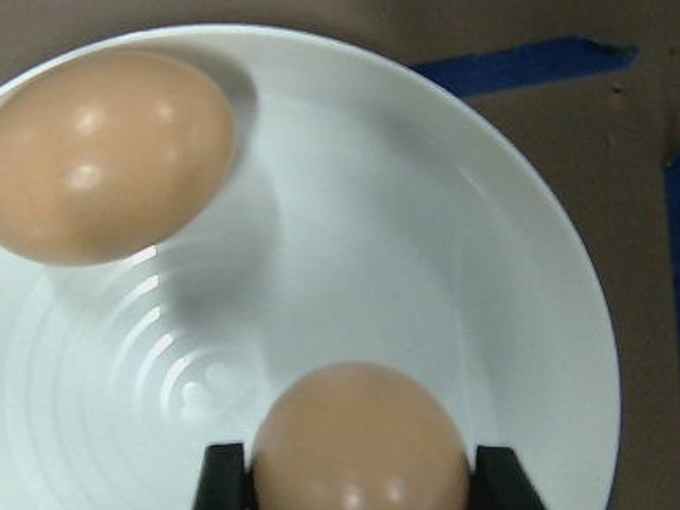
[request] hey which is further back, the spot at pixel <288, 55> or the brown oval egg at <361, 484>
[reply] The spot at pixel <288, 55>
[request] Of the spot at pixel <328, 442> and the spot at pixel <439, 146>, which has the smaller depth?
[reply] The spot at pixel <328, 442>
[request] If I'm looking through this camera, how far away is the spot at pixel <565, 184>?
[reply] 20.3cm
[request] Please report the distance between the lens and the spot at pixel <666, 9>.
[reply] 19.7cm
